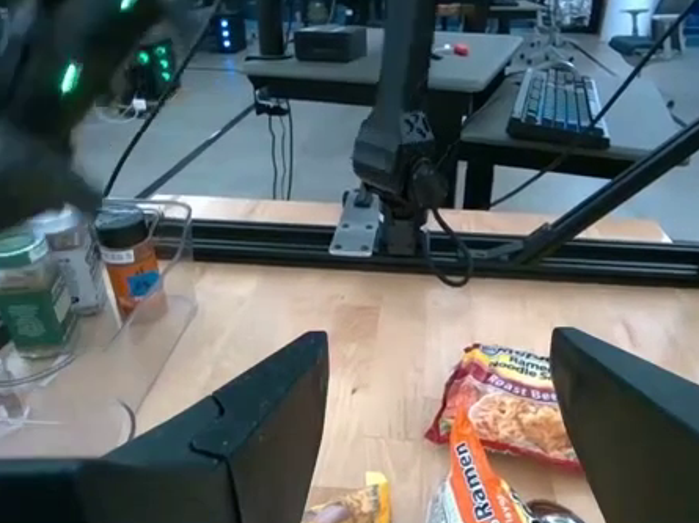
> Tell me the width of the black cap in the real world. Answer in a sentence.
The span of the black cap from edge to edge is 44 millimetres.
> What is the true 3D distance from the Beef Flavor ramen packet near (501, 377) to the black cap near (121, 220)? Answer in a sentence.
Between the Beef Flavor ramen packet near (501, 377) and the black cap near (121, 220), the distance is 360 millimetres.
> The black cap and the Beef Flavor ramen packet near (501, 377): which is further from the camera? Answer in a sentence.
Of the black cap and the Beef Flavor ramen packet near (501, 377), the one with the larger depth is the black cap.
